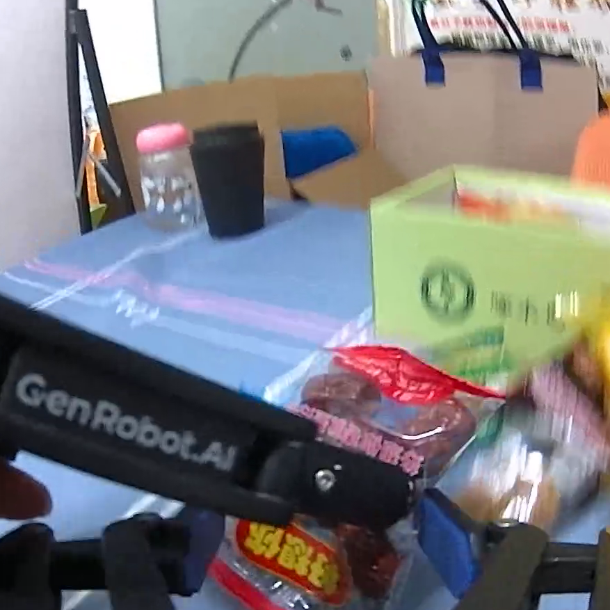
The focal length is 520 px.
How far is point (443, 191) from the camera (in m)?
0.40
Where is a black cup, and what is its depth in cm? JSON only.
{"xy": [226, 154], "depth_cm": 52.1}
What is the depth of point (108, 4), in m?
1.50
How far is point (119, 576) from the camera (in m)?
0.07
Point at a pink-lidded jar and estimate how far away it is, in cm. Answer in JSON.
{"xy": [172, 204], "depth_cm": 61.8}
